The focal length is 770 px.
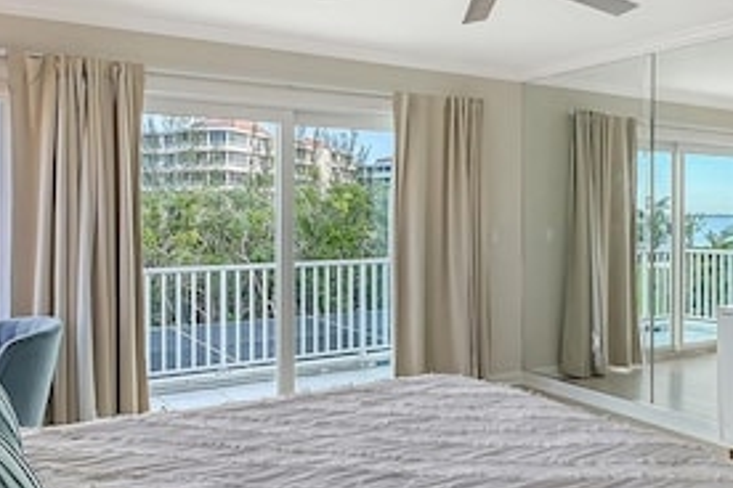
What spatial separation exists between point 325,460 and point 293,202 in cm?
347

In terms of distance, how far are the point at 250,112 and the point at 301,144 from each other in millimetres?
424

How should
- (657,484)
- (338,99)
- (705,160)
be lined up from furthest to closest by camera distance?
1. (338,99)
2. (705,160)
3. (657,484)

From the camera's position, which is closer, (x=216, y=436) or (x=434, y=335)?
(x=216, y=436)

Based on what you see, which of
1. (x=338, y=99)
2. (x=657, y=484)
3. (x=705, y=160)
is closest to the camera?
(x=657, y=484)

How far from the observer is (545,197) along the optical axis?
583cm

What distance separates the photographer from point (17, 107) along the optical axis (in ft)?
14.9

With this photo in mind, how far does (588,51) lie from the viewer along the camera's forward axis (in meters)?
5.22

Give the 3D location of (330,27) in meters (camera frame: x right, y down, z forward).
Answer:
(-0.20, -1.35, 4.83)

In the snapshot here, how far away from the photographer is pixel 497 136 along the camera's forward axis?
6026mm

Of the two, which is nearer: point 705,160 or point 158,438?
point 158,438

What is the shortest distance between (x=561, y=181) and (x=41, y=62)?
3.52 m

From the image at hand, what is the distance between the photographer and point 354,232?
18.9ft

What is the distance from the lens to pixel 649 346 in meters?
5.01

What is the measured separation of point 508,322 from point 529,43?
224 centimetres

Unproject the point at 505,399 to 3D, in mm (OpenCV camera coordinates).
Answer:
(491, 532, 2637)

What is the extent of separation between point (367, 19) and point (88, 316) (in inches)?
91.2

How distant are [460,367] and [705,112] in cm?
258

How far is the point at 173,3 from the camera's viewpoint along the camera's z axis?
4.45m

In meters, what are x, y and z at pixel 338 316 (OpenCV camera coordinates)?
(-0.17, 0.54, 5.93)

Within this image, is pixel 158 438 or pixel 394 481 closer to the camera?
pixel 394 481

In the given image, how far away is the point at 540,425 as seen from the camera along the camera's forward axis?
2.32 metres

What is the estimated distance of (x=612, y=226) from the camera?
5265 millimetres
